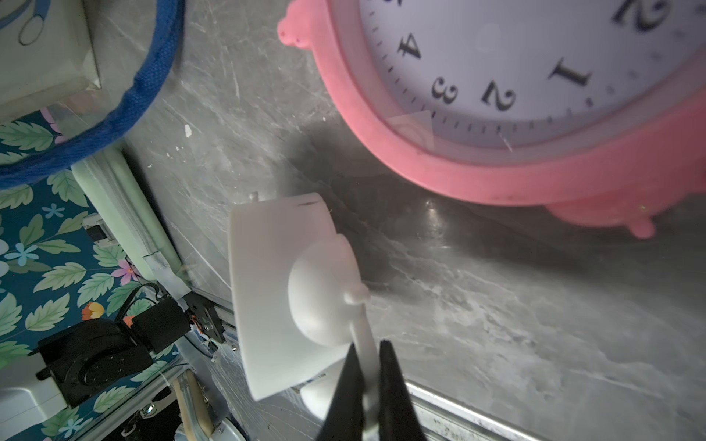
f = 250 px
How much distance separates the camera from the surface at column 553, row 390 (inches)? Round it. approx. 5 in
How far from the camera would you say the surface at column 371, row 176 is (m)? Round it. approx. 0.12 m
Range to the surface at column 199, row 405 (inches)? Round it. approx. 25 in
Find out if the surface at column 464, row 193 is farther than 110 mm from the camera no
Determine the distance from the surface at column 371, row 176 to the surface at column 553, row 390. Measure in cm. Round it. approx. 13 cm
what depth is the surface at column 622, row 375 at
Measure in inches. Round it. approx. 4 in
